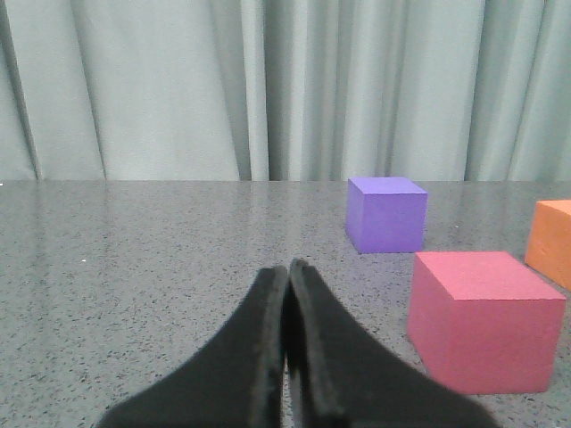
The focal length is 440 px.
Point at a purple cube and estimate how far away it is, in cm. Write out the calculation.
Location: (385, 205)
Edges: (347, 215), (425, 215)
Span in pixels = 425 - 347 = 78 px
Actual span ~ 7.6 cm
Distance from the camera = focal length * actual span / span in pixels = 440 * 7.6 / 78 = 42.9 cm
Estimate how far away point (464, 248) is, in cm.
43.4
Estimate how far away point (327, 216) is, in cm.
52.0
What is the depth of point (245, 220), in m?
0.498
